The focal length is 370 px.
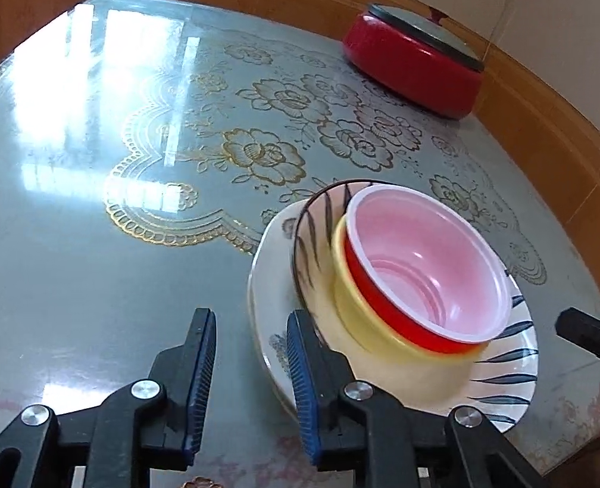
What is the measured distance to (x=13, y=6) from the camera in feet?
3.059

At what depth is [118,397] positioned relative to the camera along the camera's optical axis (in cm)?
7.2

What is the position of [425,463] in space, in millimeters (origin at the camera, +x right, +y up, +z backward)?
(31, -51, -70)

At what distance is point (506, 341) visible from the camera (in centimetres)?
23.1

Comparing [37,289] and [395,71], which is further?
[395,71]

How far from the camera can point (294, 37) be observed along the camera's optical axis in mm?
766

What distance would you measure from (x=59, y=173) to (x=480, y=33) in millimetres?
1921

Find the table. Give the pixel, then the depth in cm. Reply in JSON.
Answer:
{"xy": [26, 261], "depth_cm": 20.0}

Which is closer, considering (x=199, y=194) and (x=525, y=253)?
(x=199, y=194)

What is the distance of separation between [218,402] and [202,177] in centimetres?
21.2

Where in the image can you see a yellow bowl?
(356,314)

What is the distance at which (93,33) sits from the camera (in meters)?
0.470

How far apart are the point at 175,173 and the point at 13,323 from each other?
0.658 feet

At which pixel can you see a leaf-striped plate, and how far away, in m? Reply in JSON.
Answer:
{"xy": [499, 371], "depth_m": 0.213}

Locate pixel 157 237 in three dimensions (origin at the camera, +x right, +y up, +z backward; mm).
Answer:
(-107, 4, -260)

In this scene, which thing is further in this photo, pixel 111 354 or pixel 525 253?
pixel 525 253

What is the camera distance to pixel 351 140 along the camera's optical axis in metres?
0.493

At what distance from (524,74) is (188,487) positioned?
1.863m

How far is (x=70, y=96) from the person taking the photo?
342 millimetres

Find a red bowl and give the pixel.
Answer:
(393, 318)

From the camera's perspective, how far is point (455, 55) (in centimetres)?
63.1
